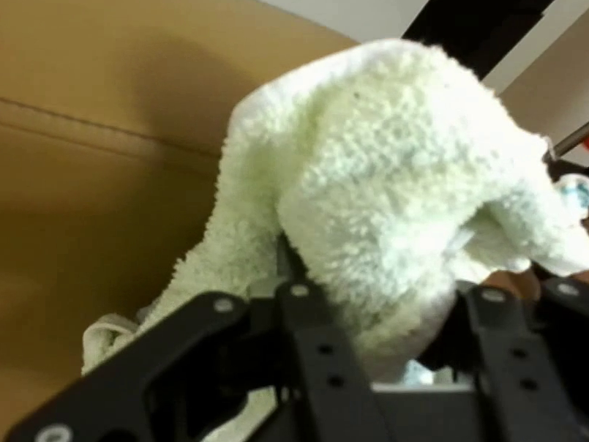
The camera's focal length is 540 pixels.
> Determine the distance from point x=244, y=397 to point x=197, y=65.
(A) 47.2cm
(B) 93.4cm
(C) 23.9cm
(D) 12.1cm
(D) 12.1cm
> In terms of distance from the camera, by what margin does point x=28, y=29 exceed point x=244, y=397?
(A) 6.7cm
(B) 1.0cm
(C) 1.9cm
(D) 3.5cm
(D) 3.5cm
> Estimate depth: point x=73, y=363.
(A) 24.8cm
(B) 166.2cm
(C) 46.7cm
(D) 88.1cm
(A) 24.8cm
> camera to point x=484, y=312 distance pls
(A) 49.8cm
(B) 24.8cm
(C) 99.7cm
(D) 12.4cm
(D) 12.4cm
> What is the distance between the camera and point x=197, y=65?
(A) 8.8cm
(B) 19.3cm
(B) 19.3cm
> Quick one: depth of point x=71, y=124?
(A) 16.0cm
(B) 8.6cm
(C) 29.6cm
(A) 16.0cm
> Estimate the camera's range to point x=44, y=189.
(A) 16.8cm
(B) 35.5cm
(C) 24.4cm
(A) 16.8cm
